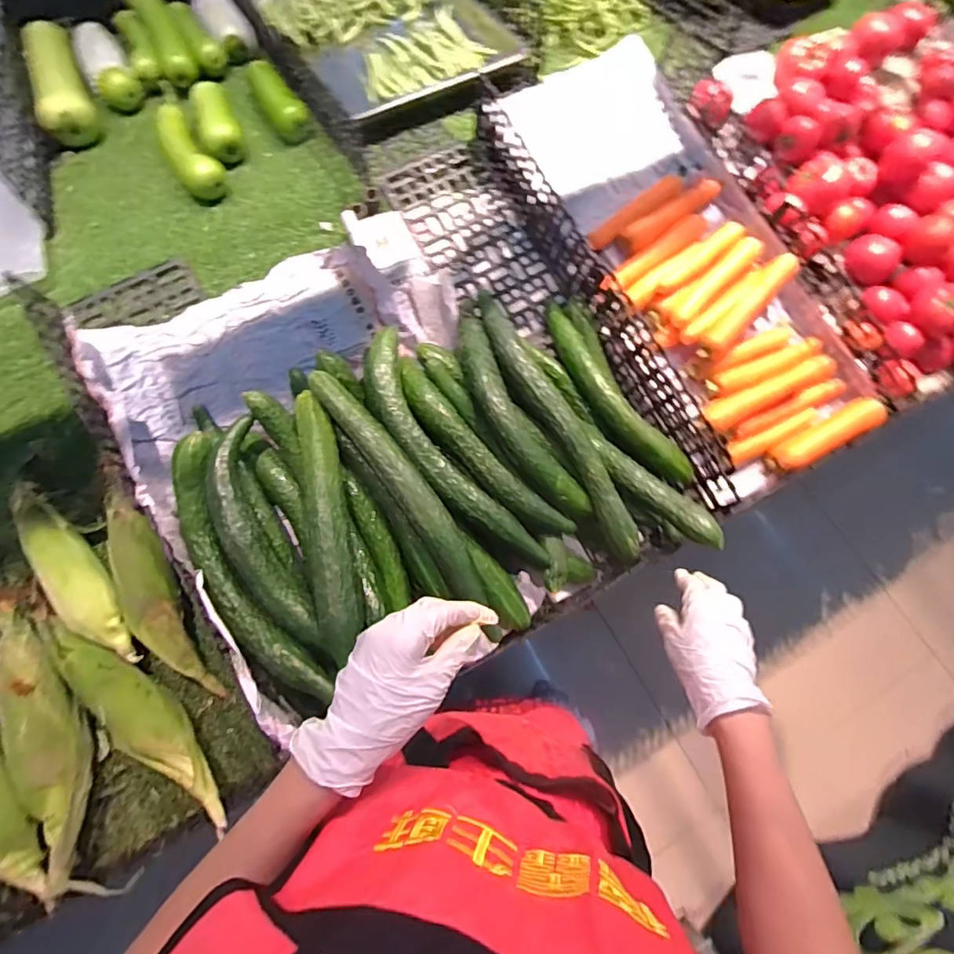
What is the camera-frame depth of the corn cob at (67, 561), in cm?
64.3
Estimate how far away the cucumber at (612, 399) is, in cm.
77.3
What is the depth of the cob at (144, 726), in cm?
61.5
